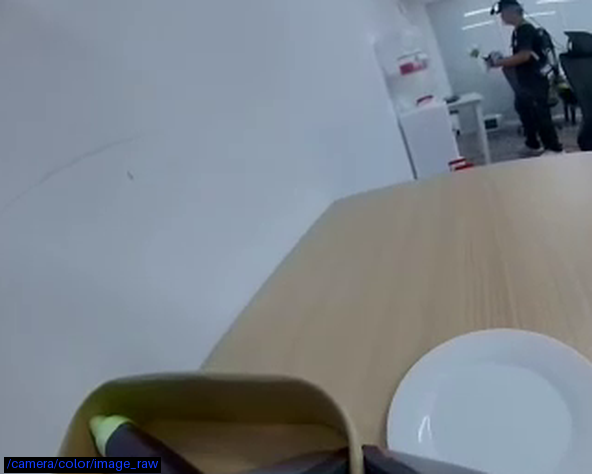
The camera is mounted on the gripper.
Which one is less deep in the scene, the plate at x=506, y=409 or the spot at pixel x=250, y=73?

plate at x=506, y=409

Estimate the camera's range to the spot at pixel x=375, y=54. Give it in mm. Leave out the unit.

1454

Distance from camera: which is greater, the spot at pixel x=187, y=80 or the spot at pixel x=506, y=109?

spot at pixel x=506, y=109

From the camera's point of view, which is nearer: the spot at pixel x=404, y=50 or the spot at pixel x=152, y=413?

spot at pixel x=152, y=413

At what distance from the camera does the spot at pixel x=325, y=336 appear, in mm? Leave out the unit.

302

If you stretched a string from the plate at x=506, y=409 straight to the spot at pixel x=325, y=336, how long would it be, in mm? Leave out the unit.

206

